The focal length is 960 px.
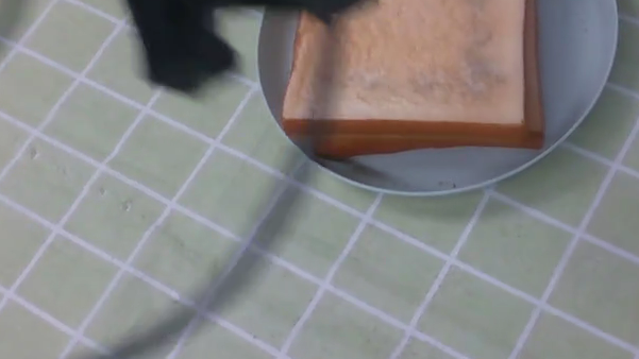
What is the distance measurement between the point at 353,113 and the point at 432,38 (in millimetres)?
54

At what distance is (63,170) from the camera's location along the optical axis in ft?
1.735

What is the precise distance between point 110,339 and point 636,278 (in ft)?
0.829

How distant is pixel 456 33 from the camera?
0.464m

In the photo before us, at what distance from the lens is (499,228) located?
1.505 feet

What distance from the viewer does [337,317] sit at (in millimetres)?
458

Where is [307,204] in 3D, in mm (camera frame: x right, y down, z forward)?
(-6, 13, 487)

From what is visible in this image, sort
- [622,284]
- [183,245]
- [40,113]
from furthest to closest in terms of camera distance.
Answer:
[40,113] → [183,245] → [622,284]

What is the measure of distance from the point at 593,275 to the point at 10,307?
289 mm

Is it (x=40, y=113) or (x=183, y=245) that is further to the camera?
(x=40, y=113)

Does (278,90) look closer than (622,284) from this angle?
No

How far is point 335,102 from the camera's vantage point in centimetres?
46.1

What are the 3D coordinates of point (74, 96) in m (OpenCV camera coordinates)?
(-0.136, -0.047, 0.549)

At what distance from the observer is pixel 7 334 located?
49.4cm

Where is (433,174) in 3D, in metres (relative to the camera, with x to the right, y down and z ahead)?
(0.056, -0.002, 0.475)

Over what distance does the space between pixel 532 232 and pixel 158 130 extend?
20.7 cm

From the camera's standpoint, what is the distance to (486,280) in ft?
1.475

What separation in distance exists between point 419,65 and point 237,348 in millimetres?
161

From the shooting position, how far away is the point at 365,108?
457 mm

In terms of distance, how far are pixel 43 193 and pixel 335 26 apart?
183 millimetres

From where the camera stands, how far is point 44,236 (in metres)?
0.514

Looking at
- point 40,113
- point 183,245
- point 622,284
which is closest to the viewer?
point 622,284

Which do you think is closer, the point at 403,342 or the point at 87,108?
the point at 403,342
